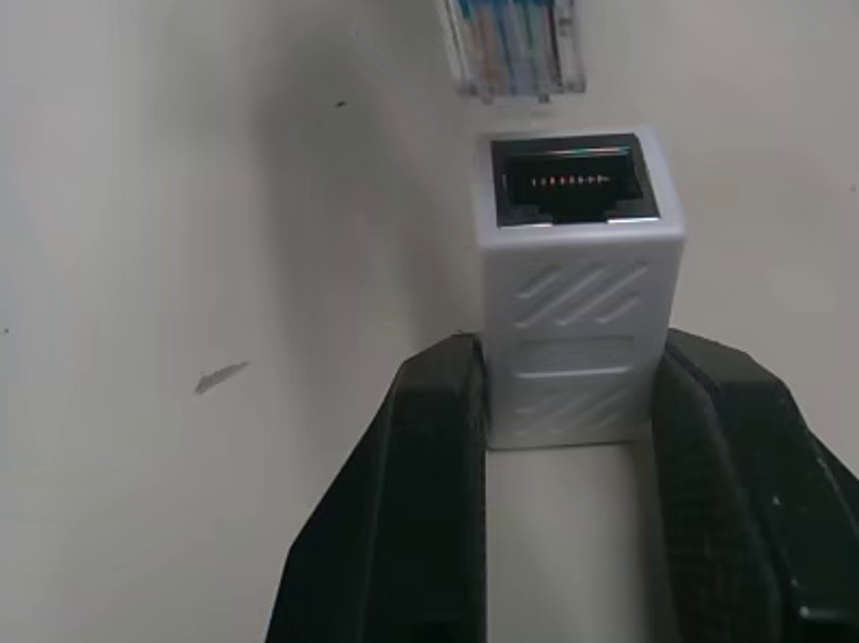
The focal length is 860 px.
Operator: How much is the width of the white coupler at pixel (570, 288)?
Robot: ~2 cm.
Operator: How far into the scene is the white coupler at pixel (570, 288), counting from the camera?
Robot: ~9 cm.
